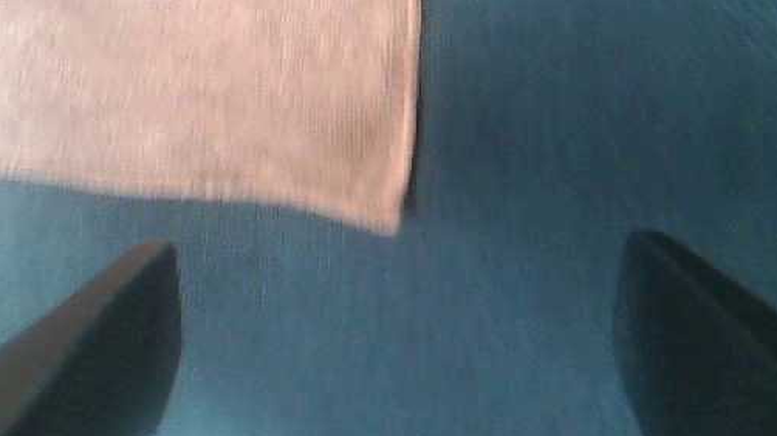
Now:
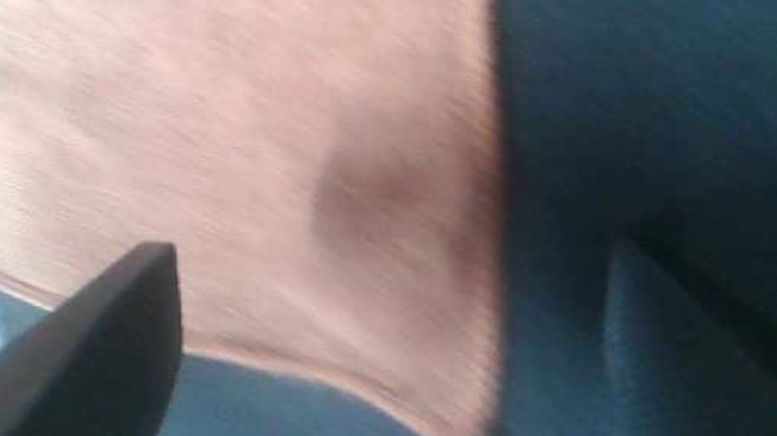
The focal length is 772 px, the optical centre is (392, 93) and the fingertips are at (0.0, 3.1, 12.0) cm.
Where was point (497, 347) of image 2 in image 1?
[412, 139]
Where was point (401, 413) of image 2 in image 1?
[336, 207]
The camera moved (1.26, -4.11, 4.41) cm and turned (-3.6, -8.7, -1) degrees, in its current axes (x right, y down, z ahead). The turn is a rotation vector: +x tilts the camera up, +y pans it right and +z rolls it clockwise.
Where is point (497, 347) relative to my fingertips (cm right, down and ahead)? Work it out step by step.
In image 1: (412, 139)
Lens distortion: small
With the camera's turn undone = (412, 139) rotated by (3.6, 8.7, 1) degrees = (530, 92)
Disparity in y = 92 − 347 = -255 px
Pixels from centre = 92 − 93 = -1 px
Depth = (focal length × move down − pixels from centre × move ahead) ÷ disparity = (772 × (-4.11) − (-1) × 4.41) ÷ (-255) = (-3172.92 − (-4.41)) ÷ (-255) = -3168.51 ÷ (-255) = 12.4 cm
Right of the camera = (x − centre x) × depth ÷ focal length = (497 − 392) × 12.4 ÷ 772 = 1.7 cm
Down from the camera = (y − centre y) × depth ÷ focal length = (347 − 93) × 12.4 ÷ 772 = 4.1 cm
From the fingertips = (right, down, depth) − fingertips = (1.7, 4.1, 12.4) − (0.0, 3.1, 12.0) = (1.7, 1.0, 0.4) cm
Between the fingers? yes
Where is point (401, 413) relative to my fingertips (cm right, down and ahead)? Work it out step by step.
In image 1: (336, 207)
Lens distortion: small
With the camera's turn undone = (336, 207) rotated by (3.6, 8.7, 1) degrees = (452, 158)
Disparity in y = 158 − 413 = -255 px
Pixels from centre = 158 − 93 = 65 px
Depth = (focal length × move down − pixels from centre × move ahead) ÷ disparity = (772 × (-4.11) − 65 × 4.41) ÷ (-255) = (-3172.92 − 286.65) ÷ (-255) = -3459.57 ÷ (-255) = 13.6 cm
Right of the camera = (x − centre x) × depth ÷ focal length = (401 − 392) × 13.6 ÷ 772 = 0.2 cm
Down from the camera = (y − centre y) × depth ÷ focal length = (413 − 93) × 13.6 ÷ 772 = 5.6 cm
From the fingertips = (right, down, depth) − fingertips = (0.2, 5.6, 13.6) − (0.0, 3.1, 12.0) = (0.2, 2.5, 1.6) cm
Between the fingers? no
